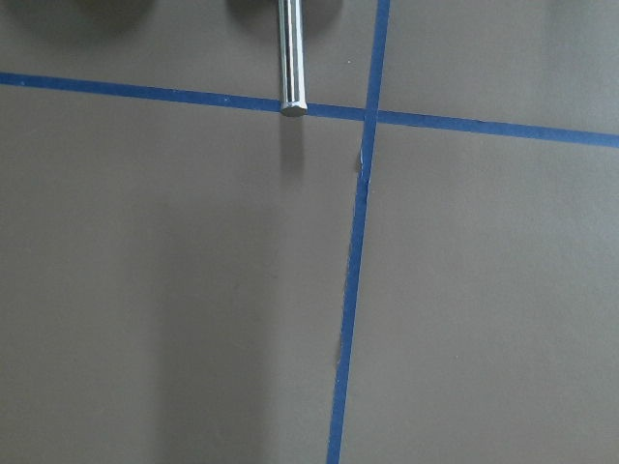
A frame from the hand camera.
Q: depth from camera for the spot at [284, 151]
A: 0.36 m.
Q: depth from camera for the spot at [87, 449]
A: 0.36 m.
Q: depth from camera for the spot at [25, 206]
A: 0.36 m.
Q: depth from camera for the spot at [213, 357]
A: 0.36 m.
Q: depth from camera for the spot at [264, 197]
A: 0.36 m.
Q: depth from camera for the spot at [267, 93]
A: 0.36 m.
